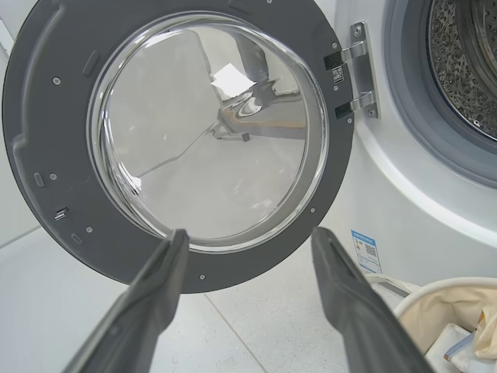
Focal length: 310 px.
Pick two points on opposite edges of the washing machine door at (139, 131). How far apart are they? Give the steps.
Physical size ~ 49.8 cm
Endpoints: (3, 131), (353, 131)
Apparent size = 353 - 3 = 350 px
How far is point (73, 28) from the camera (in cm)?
34.0
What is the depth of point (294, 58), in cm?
39.5
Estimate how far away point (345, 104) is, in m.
0.511
